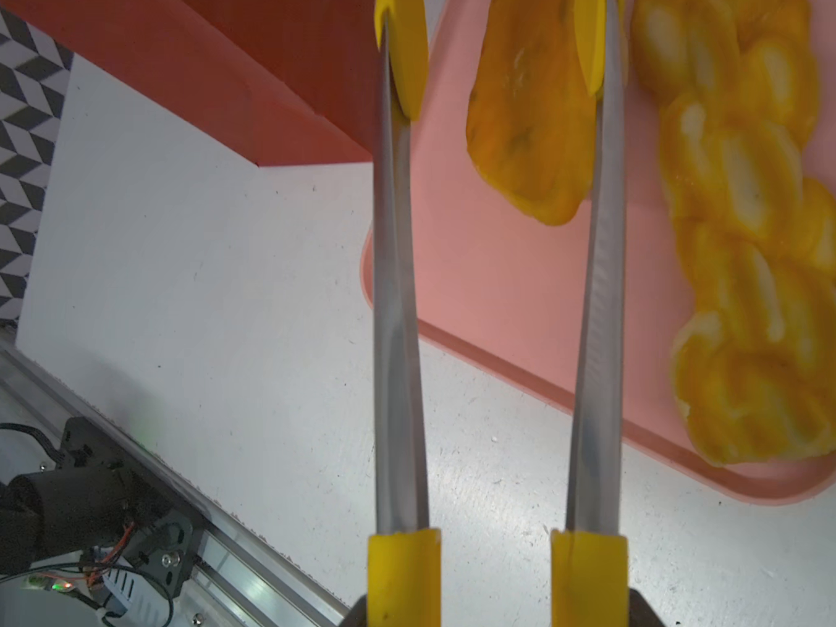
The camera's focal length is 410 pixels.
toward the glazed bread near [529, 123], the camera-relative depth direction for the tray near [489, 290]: closer
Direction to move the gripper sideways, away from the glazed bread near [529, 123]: left.
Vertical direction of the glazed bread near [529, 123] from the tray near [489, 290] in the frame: up
